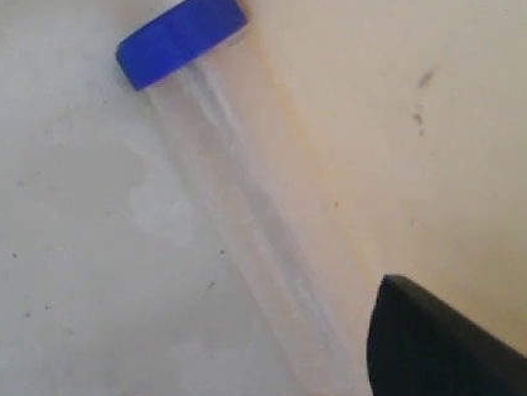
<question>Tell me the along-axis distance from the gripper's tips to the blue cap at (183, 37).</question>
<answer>45 millimetres</answer>
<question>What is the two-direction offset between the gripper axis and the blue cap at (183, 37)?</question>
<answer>Right: 3 millimetres and up: 46 millimetres</answer>
